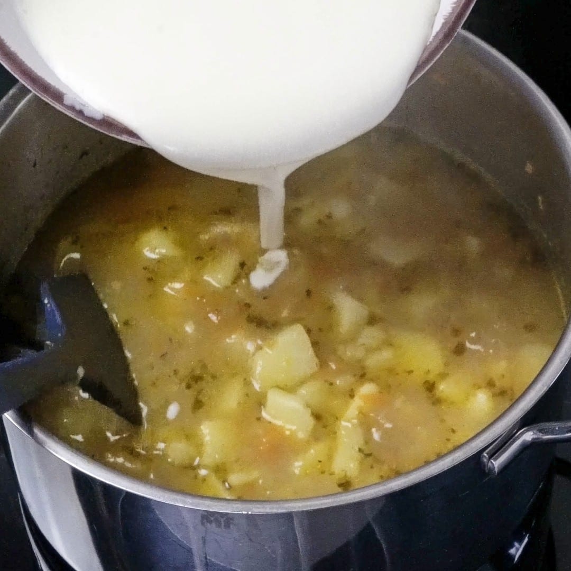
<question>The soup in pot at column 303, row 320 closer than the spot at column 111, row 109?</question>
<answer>no</answer>
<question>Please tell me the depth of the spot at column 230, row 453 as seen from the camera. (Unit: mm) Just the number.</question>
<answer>422</answer>
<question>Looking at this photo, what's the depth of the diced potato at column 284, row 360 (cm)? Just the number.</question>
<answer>43.9</answer>
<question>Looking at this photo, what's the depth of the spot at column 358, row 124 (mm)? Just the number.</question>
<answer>385</answer>
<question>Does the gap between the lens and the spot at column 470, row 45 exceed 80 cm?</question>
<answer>no</answer>
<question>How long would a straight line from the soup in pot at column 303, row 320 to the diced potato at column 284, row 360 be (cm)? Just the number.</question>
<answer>2.8</answer>
